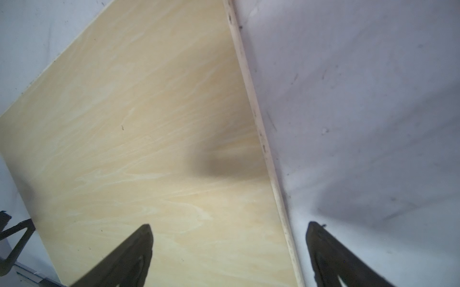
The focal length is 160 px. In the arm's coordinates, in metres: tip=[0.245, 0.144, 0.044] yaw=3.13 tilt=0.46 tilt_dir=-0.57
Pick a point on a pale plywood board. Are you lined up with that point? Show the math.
Pale plywood board: at (130, 145)
Spot straight below the gripper: (243, 203)
Gap right in the picture ≈ -0.109 m
Gap up in the picture ≈ 0.033 m
Picture right, in the arm's axes = (cos(yaw), sin(yaw)) = (cos(3.13), sin(3.13)) = (-1.000, 0.012)
Picture up, in the arm's axes = (-sin(yaw), cos(yaw)) = (-0.012, -1.000)
Move = gap right * picture right + gap up * picture up = -0.109 * (-1.000, 0.012) + 0.033 * (-0.012, -1.000) = (0.109, -0.034) m
New position = tip + move = (0.245, 0.144) + (0.109, -0.034) = (0.354, 0.110) m
Distance to move = sqrt(0.109^2 + (-0.034)^2) = 0.114 m
Lined up (within 0.02 m)? 0.114 >= 0.02, so no
